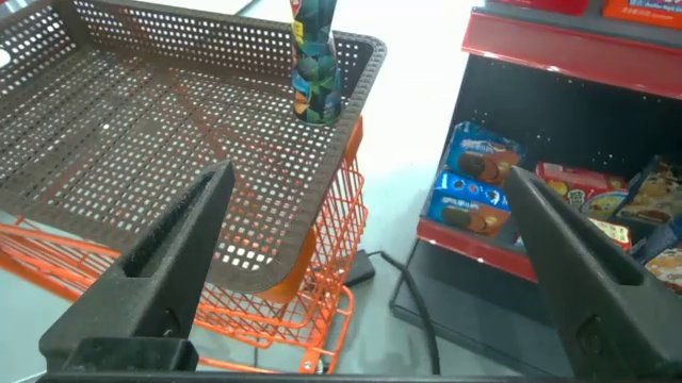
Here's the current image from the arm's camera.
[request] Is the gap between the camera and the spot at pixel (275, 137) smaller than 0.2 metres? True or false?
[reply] false
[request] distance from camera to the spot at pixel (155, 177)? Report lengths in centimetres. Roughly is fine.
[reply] I'd estimate 40 centimetres.
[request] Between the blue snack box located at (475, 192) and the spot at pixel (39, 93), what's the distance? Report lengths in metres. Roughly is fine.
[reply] Around 0.68 metres, point to point.
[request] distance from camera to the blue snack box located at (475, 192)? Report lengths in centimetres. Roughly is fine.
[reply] The camera is 60 centimetres from the blue snack box located at (475, 192).
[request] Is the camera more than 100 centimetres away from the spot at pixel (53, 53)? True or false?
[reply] false
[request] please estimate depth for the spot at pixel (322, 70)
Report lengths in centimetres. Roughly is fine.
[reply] About 37 centimetres.
